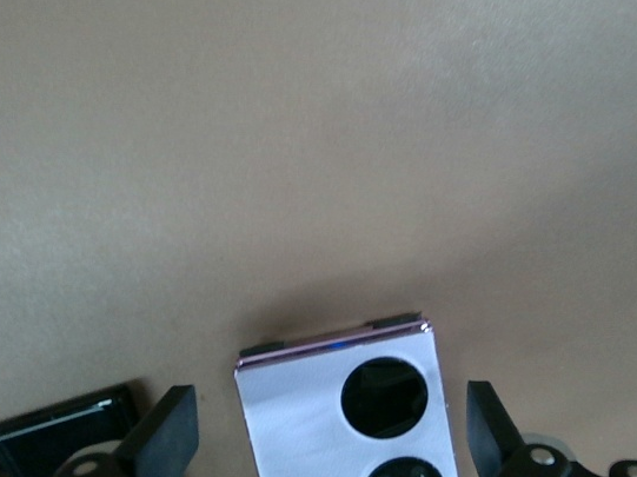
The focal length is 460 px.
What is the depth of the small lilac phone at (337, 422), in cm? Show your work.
Actual size ≈ 7.3 cm
Endpoints: (251, 438), (446, 402)
Apparent size = √((446 - 251)² + (438 - 402)²) = 198 px
Distance from the camera = focal length · actual size / apparent size = 460 · 7.3 / 198 = 17.0 cm
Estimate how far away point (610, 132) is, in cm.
17.8
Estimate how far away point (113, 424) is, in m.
0.166
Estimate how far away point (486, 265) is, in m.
0.180
